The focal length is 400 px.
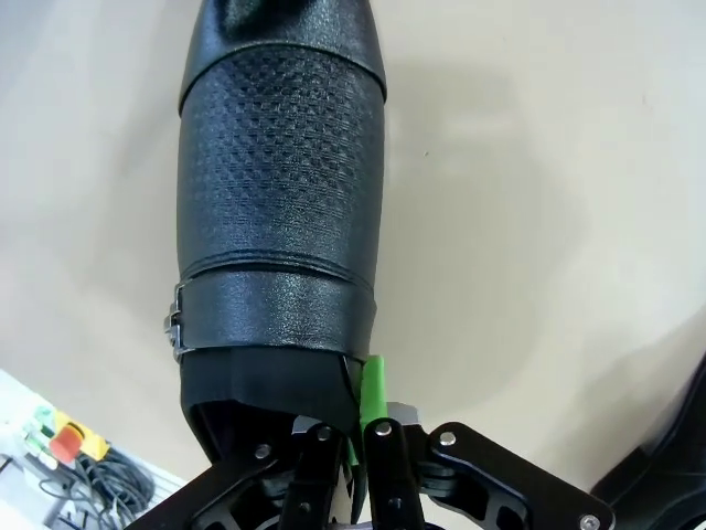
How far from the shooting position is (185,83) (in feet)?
0.417

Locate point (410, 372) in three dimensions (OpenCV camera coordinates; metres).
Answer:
(0.030, 0.057, 0.220)

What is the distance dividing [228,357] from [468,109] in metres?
0.140

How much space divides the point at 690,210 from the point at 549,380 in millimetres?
135

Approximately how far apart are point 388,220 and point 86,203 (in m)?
0.168

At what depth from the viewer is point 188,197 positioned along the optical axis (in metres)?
0.123

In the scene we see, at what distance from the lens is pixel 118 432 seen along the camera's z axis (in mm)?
259

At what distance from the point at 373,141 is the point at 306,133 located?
24 mm

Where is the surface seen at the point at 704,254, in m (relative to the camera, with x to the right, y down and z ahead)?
(0.217, -0.011, 0.182)

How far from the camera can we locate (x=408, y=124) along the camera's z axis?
0.168 meters

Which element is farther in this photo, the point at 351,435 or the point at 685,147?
the point at 685,147

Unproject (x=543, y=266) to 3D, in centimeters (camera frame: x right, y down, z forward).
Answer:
(9.6, -0.3, 19.1)

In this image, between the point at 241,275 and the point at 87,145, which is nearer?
the point at 241,275

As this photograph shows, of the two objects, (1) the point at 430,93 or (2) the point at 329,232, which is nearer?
(2) the point at 329,232

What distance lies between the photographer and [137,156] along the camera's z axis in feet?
0.580

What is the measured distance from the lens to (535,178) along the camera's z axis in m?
0.174

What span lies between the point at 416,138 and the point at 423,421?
0.541 ft

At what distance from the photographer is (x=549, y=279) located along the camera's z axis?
19.4 cm

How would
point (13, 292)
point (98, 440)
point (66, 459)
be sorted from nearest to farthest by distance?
point (13, 292)
point (66, 459)
point (98, 440)

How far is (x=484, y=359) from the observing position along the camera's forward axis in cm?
21.5

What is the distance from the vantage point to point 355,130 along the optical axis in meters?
0.127

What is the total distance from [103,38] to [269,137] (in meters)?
0.135

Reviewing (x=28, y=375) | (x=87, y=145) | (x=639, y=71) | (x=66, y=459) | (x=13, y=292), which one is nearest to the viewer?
(x=639, y=71)
